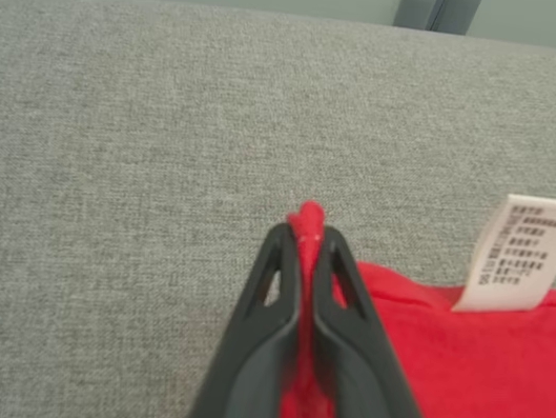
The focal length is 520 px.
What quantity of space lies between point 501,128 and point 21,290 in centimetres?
18.4

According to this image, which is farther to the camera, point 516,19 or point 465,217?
point 516,19

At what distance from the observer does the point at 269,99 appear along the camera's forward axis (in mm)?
198

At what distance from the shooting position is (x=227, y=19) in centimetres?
23.1

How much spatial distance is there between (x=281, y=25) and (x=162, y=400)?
175 mm

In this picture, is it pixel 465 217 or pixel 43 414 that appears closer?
pixel 43 414

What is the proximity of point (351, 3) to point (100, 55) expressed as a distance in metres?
0.39

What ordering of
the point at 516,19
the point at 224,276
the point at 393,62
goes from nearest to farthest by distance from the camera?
the point at 224,276, the point at 393,62, the point at 516,19

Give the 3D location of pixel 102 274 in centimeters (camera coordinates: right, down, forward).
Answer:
(-4.7, 1.7, 13.7)

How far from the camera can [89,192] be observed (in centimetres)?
15.5

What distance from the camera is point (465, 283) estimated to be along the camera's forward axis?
0.14m

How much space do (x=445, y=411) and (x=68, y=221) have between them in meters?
0.12

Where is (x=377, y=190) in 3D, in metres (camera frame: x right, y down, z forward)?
(0.034, -0.007, 0.174)

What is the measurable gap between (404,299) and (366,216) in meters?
0.03

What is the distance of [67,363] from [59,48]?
0.13 metres

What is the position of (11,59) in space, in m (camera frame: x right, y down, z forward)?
(-0.096, -0.054, 0.189)

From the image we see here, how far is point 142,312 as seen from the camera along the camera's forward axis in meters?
0.13

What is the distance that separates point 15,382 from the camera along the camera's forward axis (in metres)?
0.12

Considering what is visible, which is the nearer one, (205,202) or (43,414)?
(43,414)

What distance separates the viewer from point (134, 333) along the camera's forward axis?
128 mm

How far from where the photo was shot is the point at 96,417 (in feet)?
0.37

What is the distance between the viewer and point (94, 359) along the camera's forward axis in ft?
0.40

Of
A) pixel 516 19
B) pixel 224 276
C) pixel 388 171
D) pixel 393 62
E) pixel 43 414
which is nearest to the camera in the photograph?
pixel 43 414
